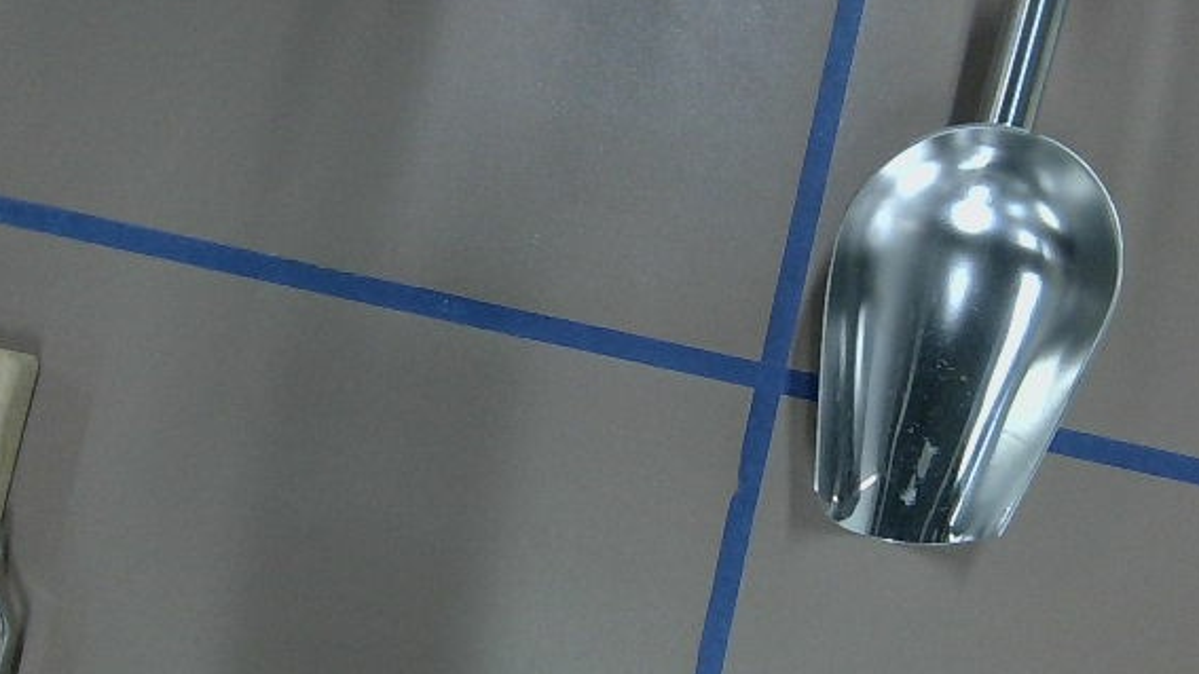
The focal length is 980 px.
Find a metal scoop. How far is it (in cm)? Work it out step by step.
Position in the image: (967, 356)
Endpoints: (888, 162), (1122, 281)
Size in the image = sqrt((1122 - 888)^2 + (281 - 162)^2) = 263 px
Real size: about 8.6 cm
Distance = focal length * real size / size in the image = 980 * 8.6 / 263 = 32.0 cm
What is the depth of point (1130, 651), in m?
0.362
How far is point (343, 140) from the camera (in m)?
0.358
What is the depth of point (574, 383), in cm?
35.8
